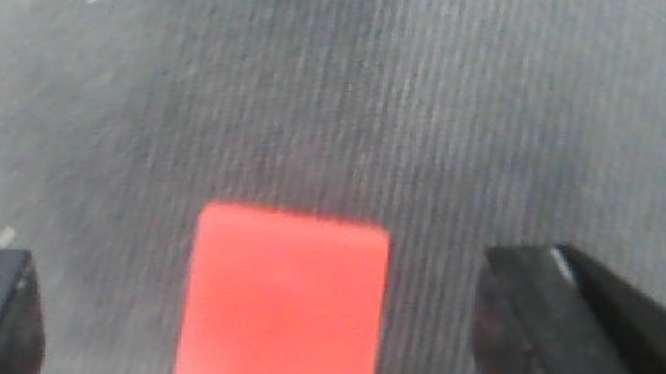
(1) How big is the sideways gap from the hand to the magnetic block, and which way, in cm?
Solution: Right by 0.7 cm
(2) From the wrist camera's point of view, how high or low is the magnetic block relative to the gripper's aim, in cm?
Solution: Down by 1.4 cm
